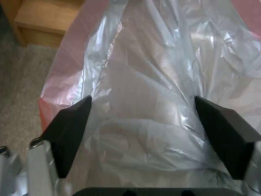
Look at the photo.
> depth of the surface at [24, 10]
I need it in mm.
approximately 353 mm
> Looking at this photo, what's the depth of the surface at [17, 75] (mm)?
approximately 359 mm
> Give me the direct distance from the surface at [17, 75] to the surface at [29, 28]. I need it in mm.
approximately 102 mm
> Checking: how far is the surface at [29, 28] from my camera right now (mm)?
approximately 351 mm
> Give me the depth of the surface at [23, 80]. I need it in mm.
approximately 360 mm
